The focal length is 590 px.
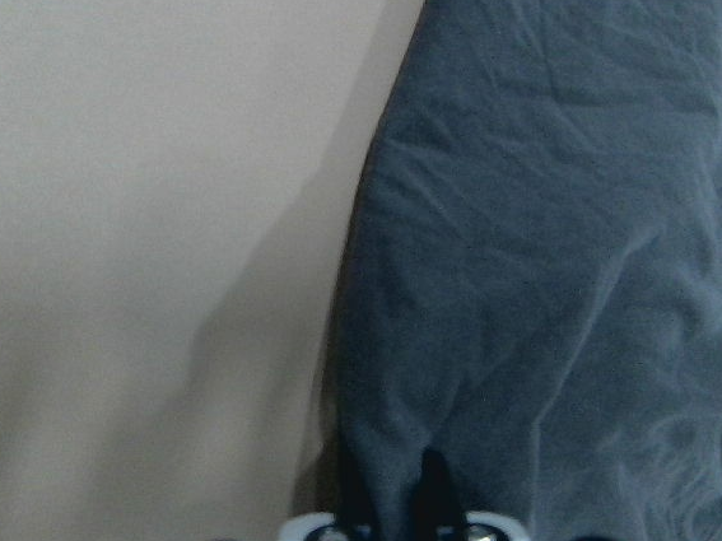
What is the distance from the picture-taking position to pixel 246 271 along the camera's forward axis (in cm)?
14.1

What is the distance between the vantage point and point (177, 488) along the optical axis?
13.2cm

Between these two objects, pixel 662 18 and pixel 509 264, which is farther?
pixel 662 18

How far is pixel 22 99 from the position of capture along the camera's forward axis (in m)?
0.11

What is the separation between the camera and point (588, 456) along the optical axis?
223 mm

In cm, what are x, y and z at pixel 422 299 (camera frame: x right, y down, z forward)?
(1.7, 0.8, 16.8)

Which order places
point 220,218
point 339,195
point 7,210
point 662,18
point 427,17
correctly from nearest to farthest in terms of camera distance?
point 7,210 → point 220,218 → point 339,195 → point 427,17 → point 662,18

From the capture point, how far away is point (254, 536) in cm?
14.6

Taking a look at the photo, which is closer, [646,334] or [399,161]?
[399,161]

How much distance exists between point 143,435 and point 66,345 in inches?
1.02

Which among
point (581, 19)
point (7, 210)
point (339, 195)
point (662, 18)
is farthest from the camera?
point (662, 18)

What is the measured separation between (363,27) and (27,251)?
0.353ft

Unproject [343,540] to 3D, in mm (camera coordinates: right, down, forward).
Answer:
(-3, 50, 109)

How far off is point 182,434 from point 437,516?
58 millimetres

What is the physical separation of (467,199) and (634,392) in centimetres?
11.6

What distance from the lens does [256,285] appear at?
0.468 feet

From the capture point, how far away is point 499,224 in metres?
0.19

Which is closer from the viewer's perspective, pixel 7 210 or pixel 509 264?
pixel 7 210

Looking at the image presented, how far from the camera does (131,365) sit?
12.4cm

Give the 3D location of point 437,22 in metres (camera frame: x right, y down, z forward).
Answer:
(0.024, -0.077, 0.183)

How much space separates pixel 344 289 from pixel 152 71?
0.07 meters

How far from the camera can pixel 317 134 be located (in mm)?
155

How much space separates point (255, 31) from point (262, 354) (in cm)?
7.9
